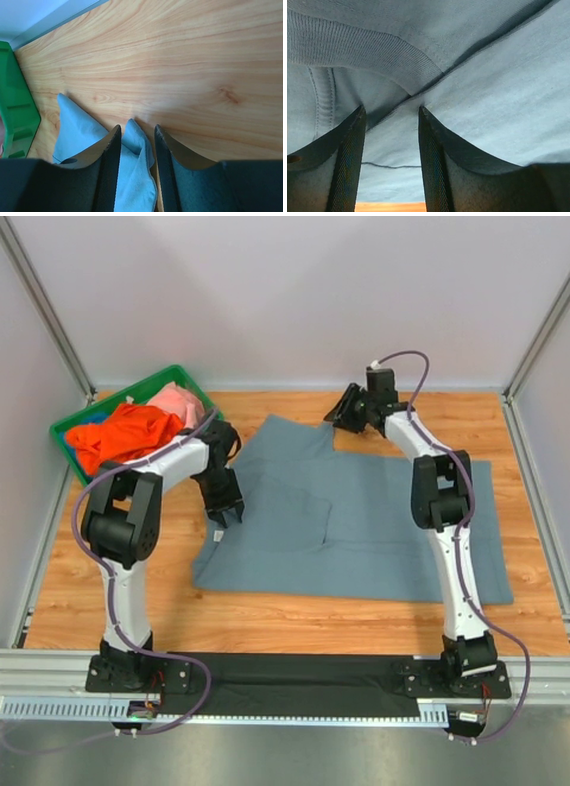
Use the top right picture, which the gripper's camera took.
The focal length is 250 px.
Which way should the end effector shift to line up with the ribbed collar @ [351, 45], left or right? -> Left
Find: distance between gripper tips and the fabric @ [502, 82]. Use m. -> 0.065 meters
